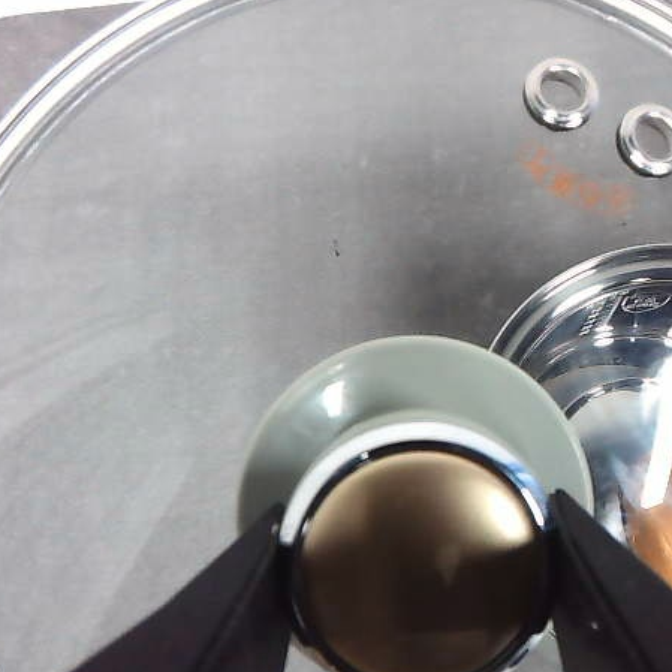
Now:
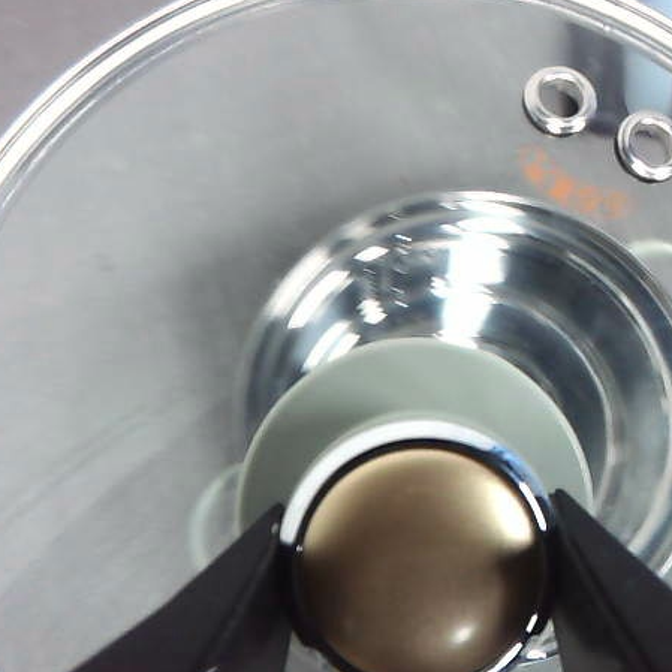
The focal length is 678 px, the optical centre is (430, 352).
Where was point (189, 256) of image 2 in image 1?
[415, 258]
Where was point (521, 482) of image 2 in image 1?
moved
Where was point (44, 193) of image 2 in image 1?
[302, 179]
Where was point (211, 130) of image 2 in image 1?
[456, 149]
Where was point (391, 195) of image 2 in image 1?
[612, 237]
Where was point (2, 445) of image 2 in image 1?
[226, 389]
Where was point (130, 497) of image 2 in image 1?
hidden
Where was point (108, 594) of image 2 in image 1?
hidden
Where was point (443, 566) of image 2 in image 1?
moved
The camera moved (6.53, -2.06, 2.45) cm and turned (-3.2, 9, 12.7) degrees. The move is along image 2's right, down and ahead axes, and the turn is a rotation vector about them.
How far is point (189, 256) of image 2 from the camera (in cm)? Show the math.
Match in image 1: (415, 258)
Lens distortion: small
Without the rotation = (415, 258) rotated by (3.2, -9, -12.7) degrees = (282, 235)
Parallax in x = 282 - 189 = 93 px
Pixels from centre = 282 - 430 = -148 px
Depth = (focal length · move right - pixels from centre · move ahead) / parallax = (678 · 6.53 - (-148) · 2.45) / 93 = (4427.34 - (-362.6)) / 93 = 4789.94 / 93 = 51.5 cm
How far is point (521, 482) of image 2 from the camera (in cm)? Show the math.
Match in image 1: it moved, so can't triangulate
Depth ≈ 10.4 cm
